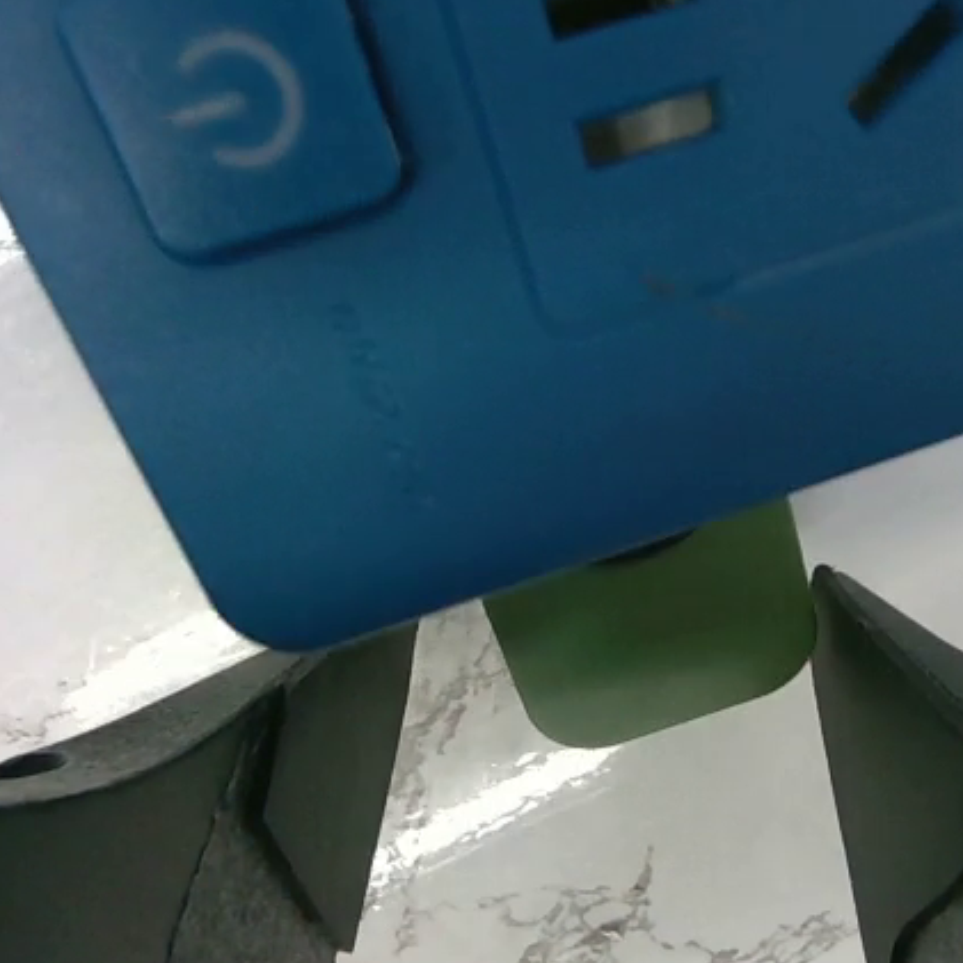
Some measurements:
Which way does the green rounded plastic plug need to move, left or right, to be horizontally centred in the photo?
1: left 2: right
1
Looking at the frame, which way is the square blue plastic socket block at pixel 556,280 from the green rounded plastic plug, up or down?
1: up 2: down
1
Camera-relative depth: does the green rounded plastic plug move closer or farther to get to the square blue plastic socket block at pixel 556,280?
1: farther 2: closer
2
